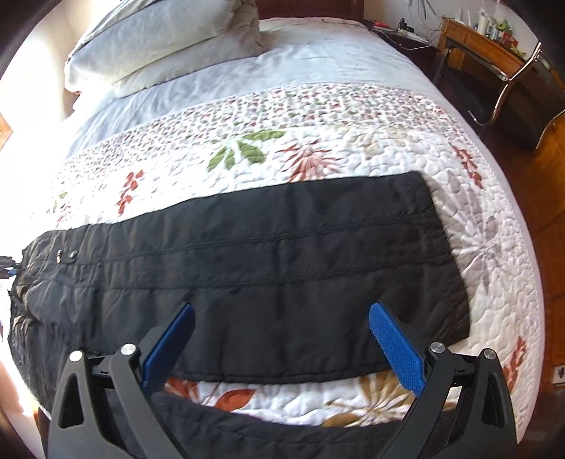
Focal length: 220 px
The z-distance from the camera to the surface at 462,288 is 15.8 cm.
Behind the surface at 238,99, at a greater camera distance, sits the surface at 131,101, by 13.6 cm.
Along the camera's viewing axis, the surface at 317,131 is 29.3 cm out.
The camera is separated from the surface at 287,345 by 17.0 cm.
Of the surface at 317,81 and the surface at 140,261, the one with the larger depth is the surface at 317,81.
